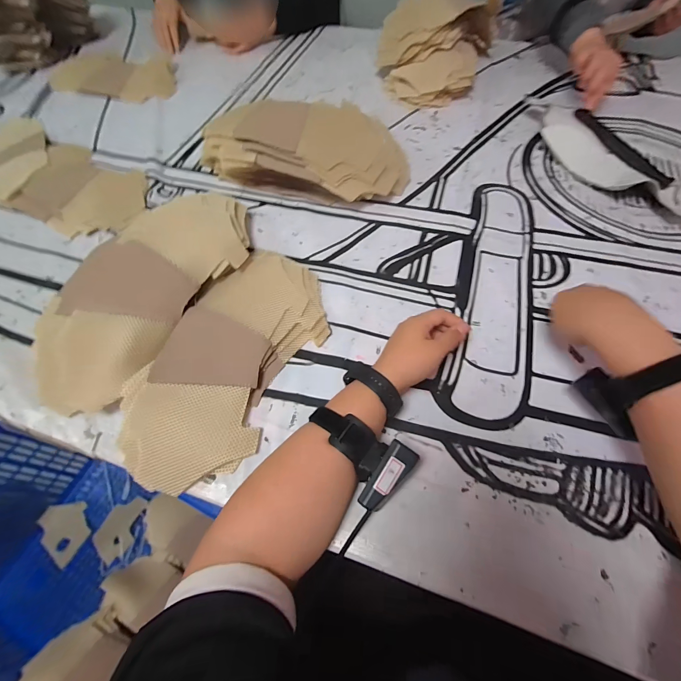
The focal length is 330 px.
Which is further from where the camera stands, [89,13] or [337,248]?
[89,13]

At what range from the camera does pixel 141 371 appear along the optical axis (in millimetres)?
394

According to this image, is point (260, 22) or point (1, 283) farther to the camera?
point (260, 22)

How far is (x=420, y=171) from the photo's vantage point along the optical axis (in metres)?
0.614

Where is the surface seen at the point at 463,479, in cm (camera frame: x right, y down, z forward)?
(13.2, 14.9, 35.8)

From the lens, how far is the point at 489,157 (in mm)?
635

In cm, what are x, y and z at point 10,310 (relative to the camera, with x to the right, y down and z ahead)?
(-50.2, -4.6, 50.7)

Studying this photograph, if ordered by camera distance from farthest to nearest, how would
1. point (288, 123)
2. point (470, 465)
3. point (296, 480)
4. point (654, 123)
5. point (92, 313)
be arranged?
1. point (654, 123)
2. point (288, 123)
3. point (92, 313)
4. point (470, 465)
5. point (296, 480)

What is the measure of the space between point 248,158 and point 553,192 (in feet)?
1.699

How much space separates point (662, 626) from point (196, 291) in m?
0.594

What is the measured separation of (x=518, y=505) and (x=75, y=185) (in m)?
0.855

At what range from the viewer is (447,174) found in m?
0.611

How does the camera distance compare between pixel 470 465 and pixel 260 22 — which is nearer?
pixel 470 465

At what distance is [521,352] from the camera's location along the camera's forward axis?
1.409ft

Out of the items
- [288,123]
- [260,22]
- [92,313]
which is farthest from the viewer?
[260,22]

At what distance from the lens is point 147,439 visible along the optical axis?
369 millimetres

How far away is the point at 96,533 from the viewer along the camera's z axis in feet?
3.502

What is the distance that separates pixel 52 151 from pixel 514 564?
1.042m

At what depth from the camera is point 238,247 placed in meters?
0.481

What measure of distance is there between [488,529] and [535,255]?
0.394 m

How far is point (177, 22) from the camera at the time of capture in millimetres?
916

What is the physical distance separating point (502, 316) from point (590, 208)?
0.918 ft

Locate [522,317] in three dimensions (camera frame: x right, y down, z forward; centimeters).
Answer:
(24.8, -3.2, 45.5)
